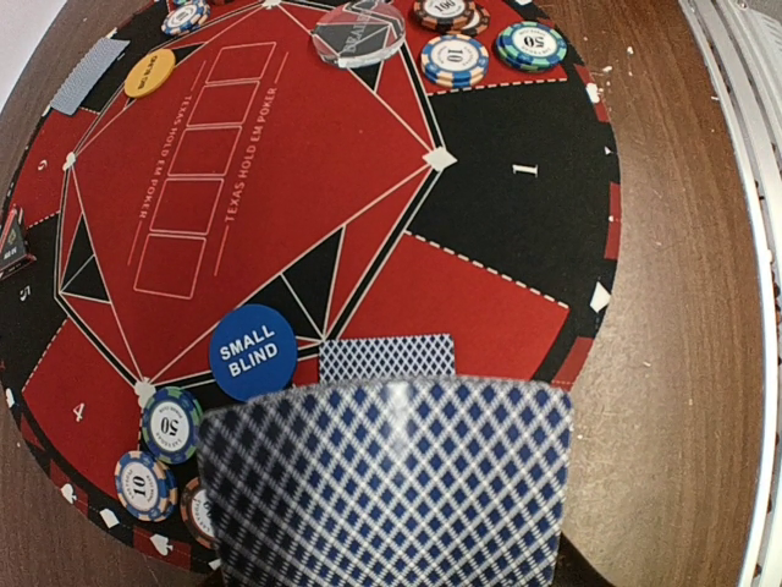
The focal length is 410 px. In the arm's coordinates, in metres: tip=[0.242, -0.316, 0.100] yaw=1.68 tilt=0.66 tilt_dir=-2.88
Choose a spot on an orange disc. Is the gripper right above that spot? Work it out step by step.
Orange disc: pixel (149, 72)
Going straight down, the gripper lands at: (406, 519)
Gap right in the picture ≈ -0.209 m
Gap up in the picture ≈ 0.259 m
Picture right, in the arm's axes = (cos(yaw), sin(yaw)) = (cos(1.68), sin(1.68)) = (-0.109, 0.994)
Picture up, in the arm's axes = (-sin(yaw), cos(yaw)) = (-0.994, -0.109)
Move = gap right * picture right + gap up * picture up = -0.209 * (-0.109, 0.994) + 0.259 * (-0.994, -0.109) = (-0.235, -0.236) m
Goal = tip + move = (0.242, -0.316) + (-0.235, -0.236) = (0.007, -0.552) m
Distance to move = sqrt((-0.235)^2 + (-0.236)^2) = 0.333 m
Lined up (within 0.02 m)? 0.333 >= 0.02, so no
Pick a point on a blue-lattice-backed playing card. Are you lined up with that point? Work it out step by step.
Blue-lattice-backed playing card: pixel (391, 491)
Going straight down, the gripper lands at: (406, 519)
Gap right in the picture ≈ 0.001 m
Gap up in the picture ≈ 0.015 m
Picture right, in the arm's axes = (cos(yaw), sin(yaw)) = (cos(1.68), sin(1.68)) = (-0.109, 0.994)
Picture up, in the arm's axes = (-sin(yaw), cos(yaw)) = (-0.994, -0.109)
Move = gap right * picture right + gap up * picture up = 0.001 * (-0.109, 0.994) + 0.015 * (-0.994, -0.109) = (-0.015, -0.001) m
Goal = tip + move = (0.242, -0.316) + (-0.015, -0.001) = (0.227, -0.317) m
Distance to move = sqrt((-0.015)^2 + (-0.001)^2) = 0.015 m
Lined up (within 0.02 m)? 0.015 < 0.02, so yes
